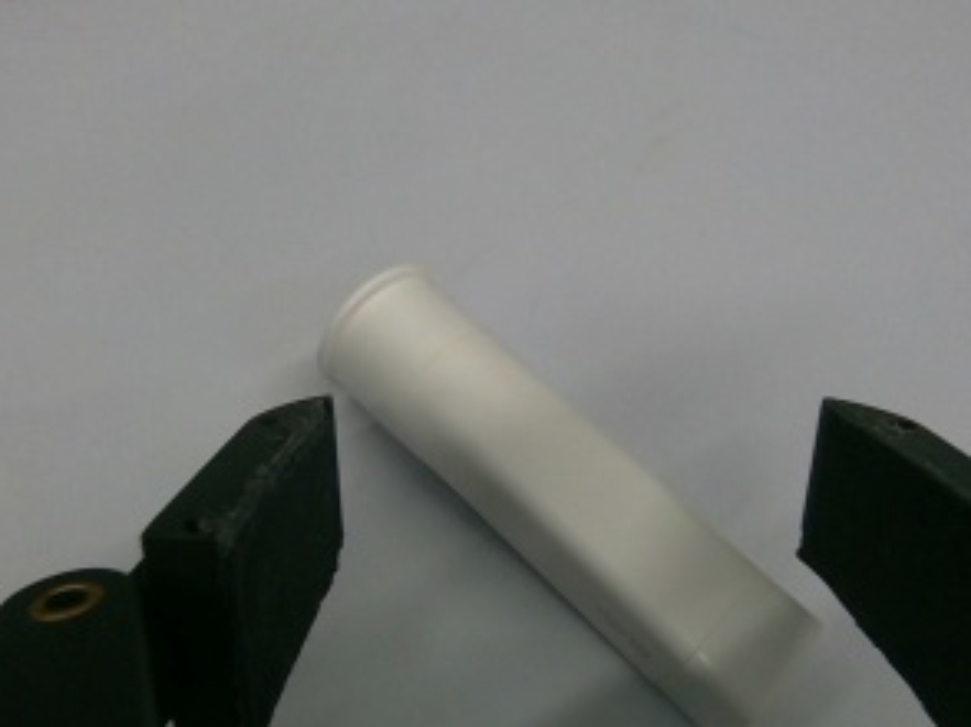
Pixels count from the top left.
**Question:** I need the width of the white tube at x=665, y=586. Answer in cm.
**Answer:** 2.4 cm

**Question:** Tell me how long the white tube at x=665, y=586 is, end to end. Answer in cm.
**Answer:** 9.4 cm

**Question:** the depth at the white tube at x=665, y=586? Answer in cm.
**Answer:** 10.8 cm

